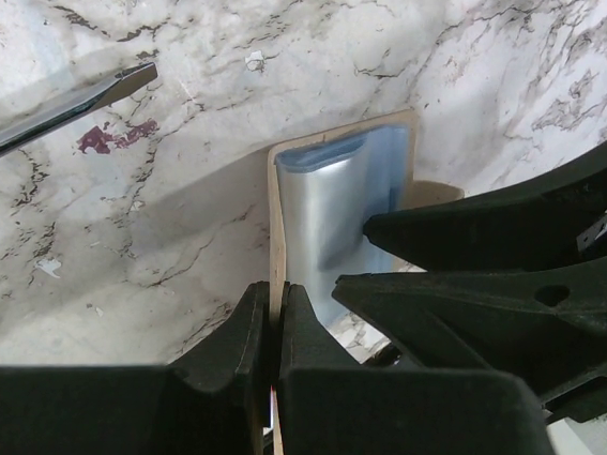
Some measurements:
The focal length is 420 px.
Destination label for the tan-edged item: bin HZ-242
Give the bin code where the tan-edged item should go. The tan-edged item should go to bin HZ-242.
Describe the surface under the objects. It is a white, marble-patterned surface with grey and brownish veins.
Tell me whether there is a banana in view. No, there is no banana in view.
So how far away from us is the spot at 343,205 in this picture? 7.5in
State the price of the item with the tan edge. Can't tell from the photo.
